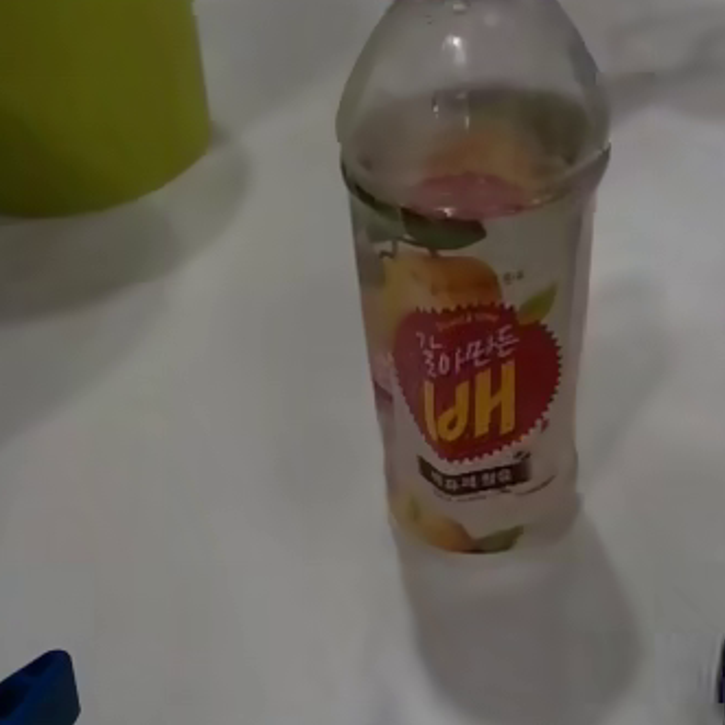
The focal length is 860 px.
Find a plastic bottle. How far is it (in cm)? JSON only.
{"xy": [474, 147], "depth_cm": 19.1}
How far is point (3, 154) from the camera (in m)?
0.46
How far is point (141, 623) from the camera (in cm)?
29.1
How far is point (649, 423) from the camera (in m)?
0.34
